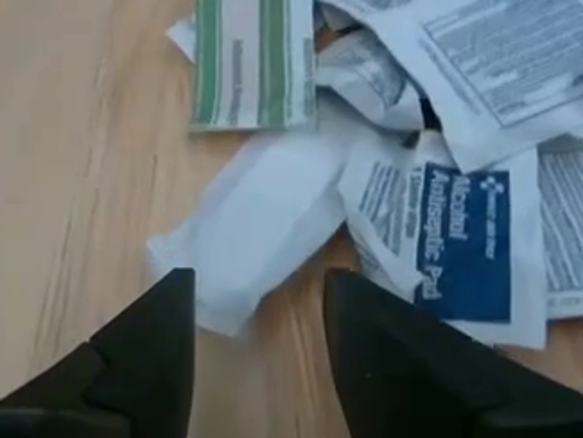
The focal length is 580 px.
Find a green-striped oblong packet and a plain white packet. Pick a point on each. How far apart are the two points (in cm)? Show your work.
Green-striped oblong packet: at (253, 29), depth: about 16.3 cm
Plain white packet: at (250, 219), depth: about 13.1 cm
Offset across the image: about 5.2 cm
Depth offset = 16.3 - 13.1 = 3.2 cm
Distance = sqrt(offset across the image^2 + depth offset^2) = sqrt(5.2^2 + 3.2^2) = 6.1 cm
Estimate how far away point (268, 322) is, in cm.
12.4
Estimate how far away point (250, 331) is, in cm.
12.3
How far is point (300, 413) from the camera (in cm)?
11.3
